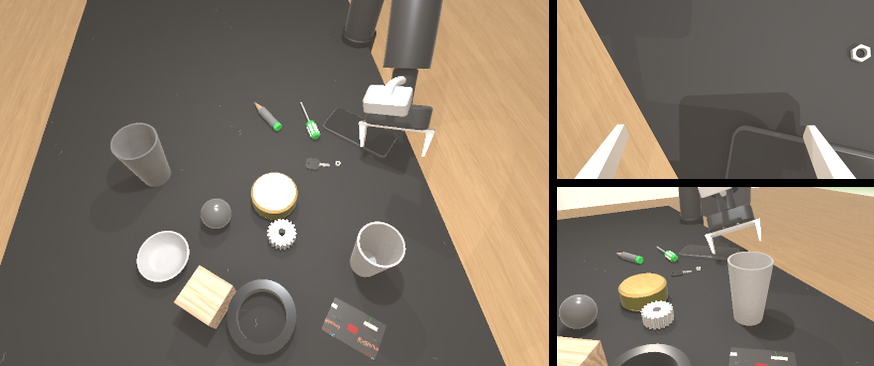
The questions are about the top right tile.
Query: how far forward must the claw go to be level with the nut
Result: 3.2 centimeters
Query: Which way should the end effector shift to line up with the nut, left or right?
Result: right
